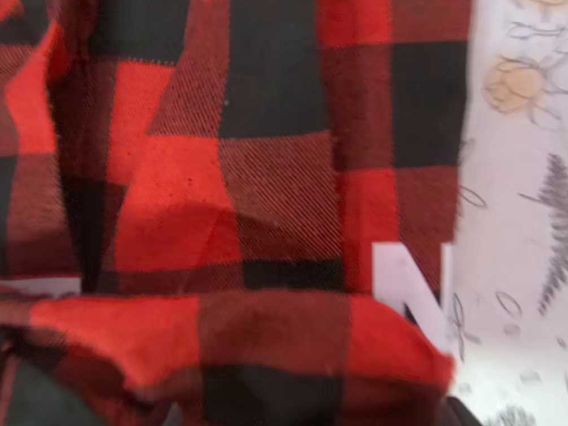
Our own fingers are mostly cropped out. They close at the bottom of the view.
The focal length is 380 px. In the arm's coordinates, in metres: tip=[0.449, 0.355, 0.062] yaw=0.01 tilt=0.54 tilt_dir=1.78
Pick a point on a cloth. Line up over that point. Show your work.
Cloth: pixel (145, 80)
Going straight down, the gripper lands at: (317, 372)
Gap right in the picture ≈ -0.059 m
Gap up in the picture ≈ 0.094 m
Picture right, in the arm's axes = (cos(yaw), sin(yaw)) = (cos(0.01), sin(0.01)) = (1.000, 0.010)
Picture up, in the arm's axes = (-sin(yaw), cos(yaw)) = (-0.010, 1.000)
Move = gap right · picture right + gap up · picture up = -0.059 · (1.000, 0.010) + 0.094 · (-0.010, 1.000) = (-0.060, 0.093) m
Goal = tip + move = (0.449, 0.355) + (-0.060, 0.093) = (0.389, 0.448) m
Distance to move = √((-0.060)² + 0.093²) = 0.111 m
Lined up to begin with (within 0.02 m)? 0.111 ≥ 0.02, so no
